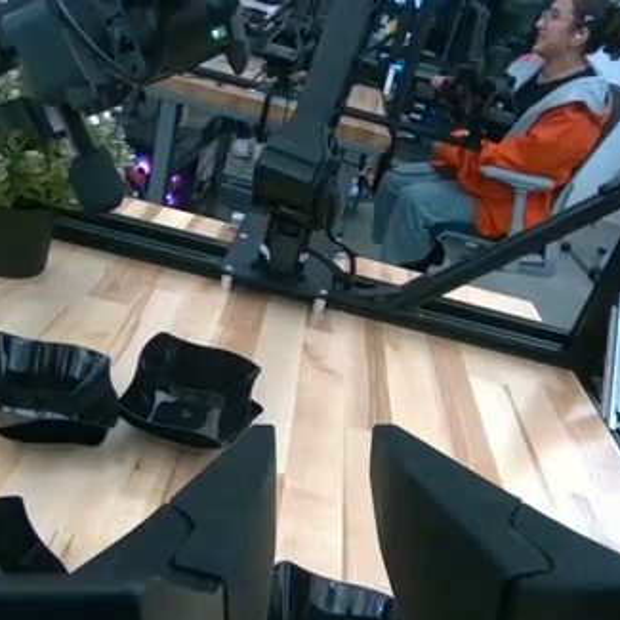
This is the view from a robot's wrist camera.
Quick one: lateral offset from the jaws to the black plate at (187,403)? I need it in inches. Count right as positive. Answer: -2.9
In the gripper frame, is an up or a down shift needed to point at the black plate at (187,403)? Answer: down
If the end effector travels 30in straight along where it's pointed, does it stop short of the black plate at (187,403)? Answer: No
